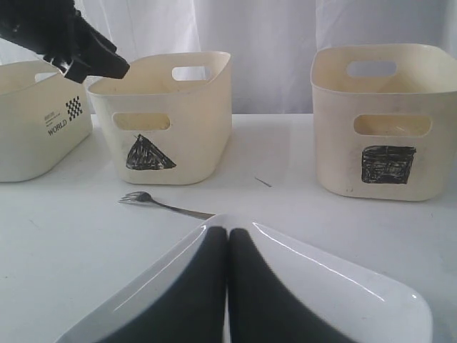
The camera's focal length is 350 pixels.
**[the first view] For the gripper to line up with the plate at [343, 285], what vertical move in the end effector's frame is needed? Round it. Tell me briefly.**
0.16m down.

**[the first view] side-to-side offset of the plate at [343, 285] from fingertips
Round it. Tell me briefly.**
That's 0.11m right.

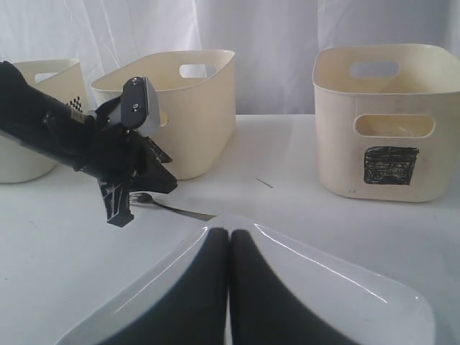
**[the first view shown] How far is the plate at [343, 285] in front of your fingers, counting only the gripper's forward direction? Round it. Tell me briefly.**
About 0.17m, forward only.

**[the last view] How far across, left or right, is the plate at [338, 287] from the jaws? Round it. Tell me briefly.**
Approximately 0.11m right.

